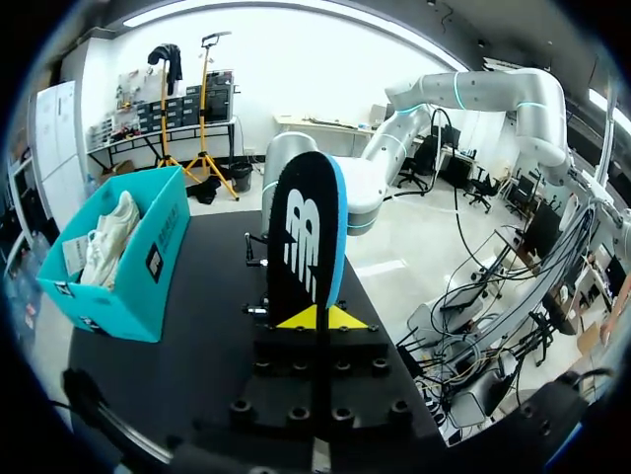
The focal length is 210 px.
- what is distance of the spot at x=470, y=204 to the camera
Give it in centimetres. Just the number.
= 315.9
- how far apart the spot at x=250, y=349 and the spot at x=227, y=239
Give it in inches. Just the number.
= 11.2
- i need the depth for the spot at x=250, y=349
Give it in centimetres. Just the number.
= 28.0
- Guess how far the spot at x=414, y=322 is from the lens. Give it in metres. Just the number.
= 0.949
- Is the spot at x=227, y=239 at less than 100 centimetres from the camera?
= yes
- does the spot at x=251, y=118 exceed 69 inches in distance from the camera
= yes
